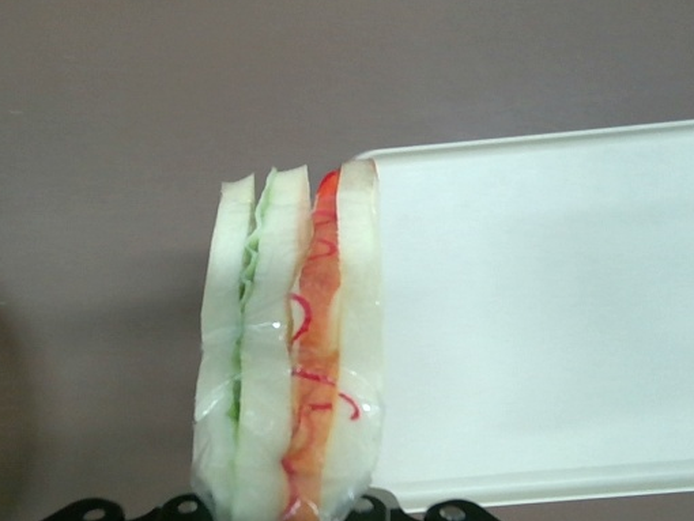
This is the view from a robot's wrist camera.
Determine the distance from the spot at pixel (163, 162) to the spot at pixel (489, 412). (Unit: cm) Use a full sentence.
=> Taking depth into account, the spot at pixel (163, 162) and the spot at pixel (489, 412) are 30.0 cm apart.
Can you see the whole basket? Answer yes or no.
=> No.
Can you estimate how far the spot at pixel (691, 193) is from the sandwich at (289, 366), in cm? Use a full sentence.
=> Measured point to point, the sandwich at (289, 366) and the spot at pixel (691, 193) are 36.9 cm apart.
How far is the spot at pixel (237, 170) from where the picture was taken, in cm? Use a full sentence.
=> Seen from the camera, the spot at pixel (237, 170) lies at a depth of 38.0 cm.
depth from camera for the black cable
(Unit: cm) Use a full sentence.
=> I don't see the black cable anywhere in the frame.
